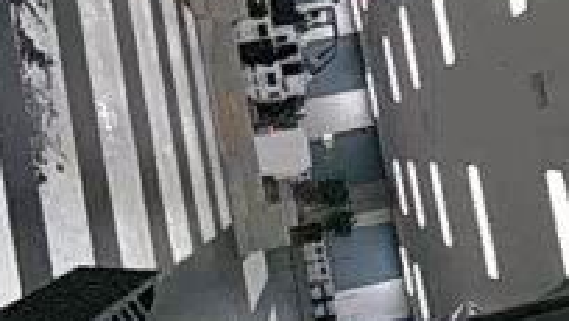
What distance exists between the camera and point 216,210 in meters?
5.81

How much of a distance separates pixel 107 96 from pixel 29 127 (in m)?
0.96

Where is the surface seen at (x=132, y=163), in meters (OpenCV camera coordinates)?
(-0.849, 0.007, 3.646)

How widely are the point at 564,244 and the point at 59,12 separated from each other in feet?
11.50

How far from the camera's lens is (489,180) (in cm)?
596.0

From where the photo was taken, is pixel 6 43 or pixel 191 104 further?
pixel 191 104

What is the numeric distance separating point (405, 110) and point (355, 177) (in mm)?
5359

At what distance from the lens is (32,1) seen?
2.70m

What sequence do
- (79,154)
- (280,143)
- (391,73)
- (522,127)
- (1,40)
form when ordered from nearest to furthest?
(1,40) < (79,154) < (522,127) < (280,143) < (391,73)

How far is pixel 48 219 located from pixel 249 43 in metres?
7.10

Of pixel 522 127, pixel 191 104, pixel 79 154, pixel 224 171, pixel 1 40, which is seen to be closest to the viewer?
pixel 1 40

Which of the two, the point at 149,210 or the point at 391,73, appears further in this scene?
the point at 391,73

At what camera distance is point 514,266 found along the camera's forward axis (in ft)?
18.44

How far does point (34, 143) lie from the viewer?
2.52m

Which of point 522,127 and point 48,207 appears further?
point 522,127

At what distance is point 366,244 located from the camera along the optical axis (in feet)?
51.17

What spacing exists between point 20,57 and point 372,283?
13.88 meters

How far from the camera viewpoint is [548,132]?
13.454 feet

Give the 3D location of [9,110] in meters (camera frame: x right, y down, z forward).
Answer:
(-0.993, -0.192, 2.384)

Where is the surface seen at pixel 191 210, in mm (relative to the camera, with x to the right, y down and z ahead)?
(-689, 373, 4832)

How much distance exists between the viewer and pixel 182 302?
4179mm

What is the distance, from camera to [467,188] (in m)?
6.93

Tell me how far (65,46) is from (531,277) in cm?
416.8
